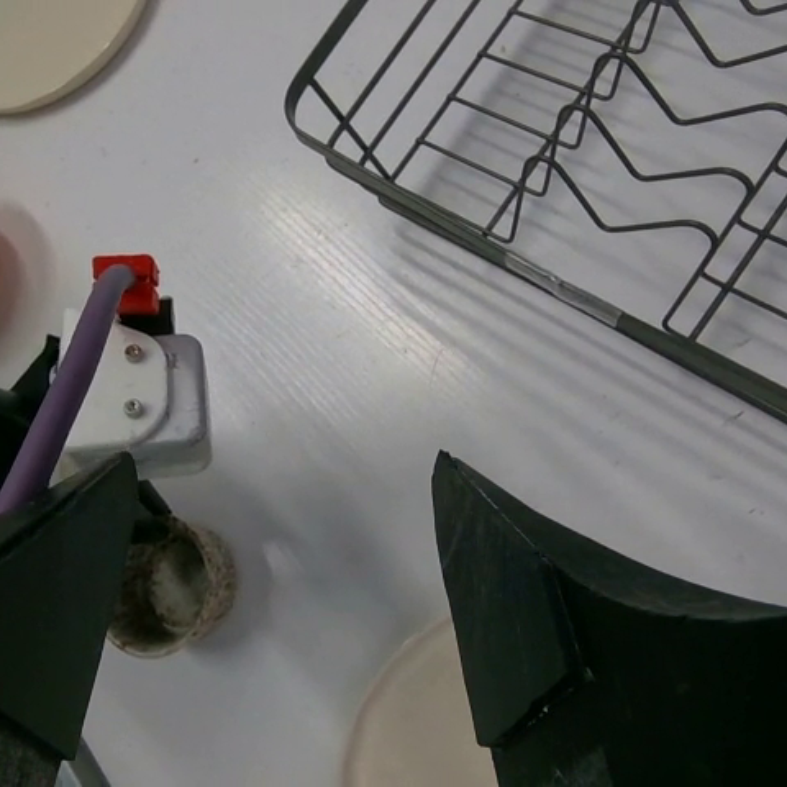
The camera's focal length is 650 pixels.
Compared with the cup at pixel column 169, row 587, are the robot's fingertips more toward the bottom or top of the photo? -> top
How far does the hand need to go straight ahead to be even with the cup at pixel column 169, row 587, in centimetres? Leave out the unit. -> 6.4
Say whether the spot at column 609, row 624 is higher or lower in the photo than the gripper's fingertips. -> lower
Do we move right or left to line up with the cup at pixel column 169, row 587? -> left
